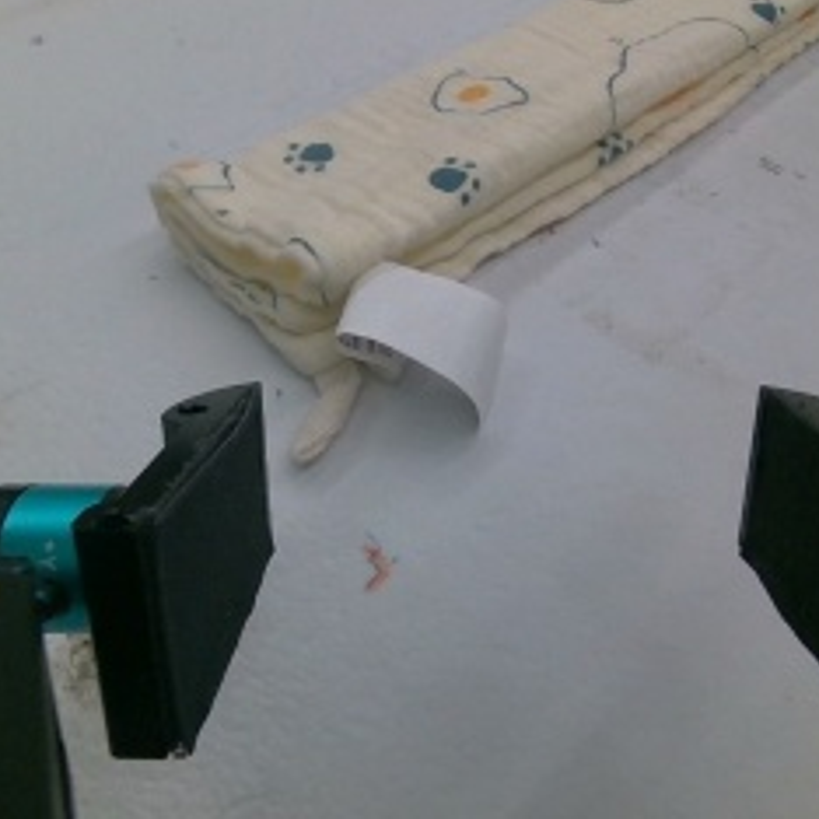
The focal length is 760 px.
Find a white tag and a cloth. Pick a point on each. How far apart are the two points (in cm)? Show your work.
White tag: at (421, 320), depth ≈ 17.9 cm
Cloth: at (474, 152), depth ≈ 21.2 cm
Difference in the image plane ≈ 5.2 cm
Depth difference = 21.2 - 17.9 = 3.3 cm
Distance = √(difference in the image plane² + depth difference²) = √(5.2² + 3.3²) = 6.2 cm
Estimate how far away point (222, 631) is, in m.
0.086
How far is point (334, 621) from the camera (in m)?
0.157
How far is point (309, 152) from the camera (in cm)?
22.2
